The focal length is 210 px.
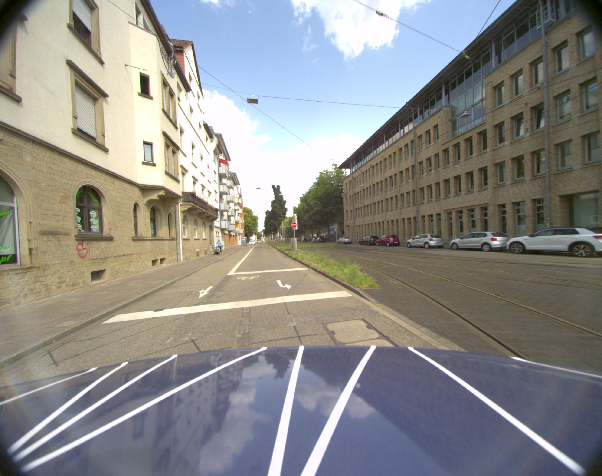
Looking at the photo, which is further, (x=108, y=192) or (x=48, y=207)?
(x=108, y=192)

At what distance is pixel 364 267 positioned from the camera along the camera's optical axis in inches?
407

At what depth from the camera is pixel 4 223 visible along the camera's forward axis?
5543 millimetres

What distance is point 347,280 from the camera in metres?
6.69

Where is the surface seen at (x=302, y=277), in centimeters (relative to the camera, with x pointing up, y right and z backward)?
(-151, -1, -857)

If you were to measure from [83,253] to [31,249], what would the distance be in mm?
1737

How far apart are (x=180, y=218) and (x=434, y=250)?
826 inches

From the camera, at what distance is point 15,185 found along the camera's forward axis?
5472mm

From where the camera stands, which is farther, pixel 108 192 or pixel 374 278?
pixel 108 192

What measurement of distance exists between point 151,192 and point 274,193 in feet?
78.1

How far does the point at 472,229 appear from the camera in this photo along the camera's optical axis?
20.8 meters

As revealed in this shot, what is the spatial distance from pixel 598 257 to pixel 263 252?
24.9 meters

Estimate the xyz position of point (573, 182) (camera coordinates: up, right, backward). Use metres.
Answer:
(3.74, 17.53, -13.66)

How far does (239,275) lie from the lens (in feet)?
33.3

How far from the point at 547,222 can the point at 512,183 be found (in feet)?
12.8

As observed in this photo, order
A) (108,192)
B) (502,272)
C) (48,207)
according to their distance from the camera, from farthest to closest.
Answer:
(108,192), (502,272), (48,207)

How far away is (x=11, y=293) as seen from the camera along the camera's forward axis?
208 inches

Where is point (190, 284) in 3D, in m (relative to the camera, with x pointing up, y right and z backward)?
(-1.80, -4.56, -8.60)

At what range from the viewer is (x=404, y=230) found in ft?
99.7

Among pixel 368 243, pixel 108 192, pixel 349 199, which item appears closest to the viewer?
pixel 108 192

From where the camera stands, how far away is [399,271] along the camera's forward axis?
29.3ft

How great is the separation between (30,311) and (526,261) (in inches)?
736

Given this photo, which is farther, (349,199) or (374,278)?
(349,199)
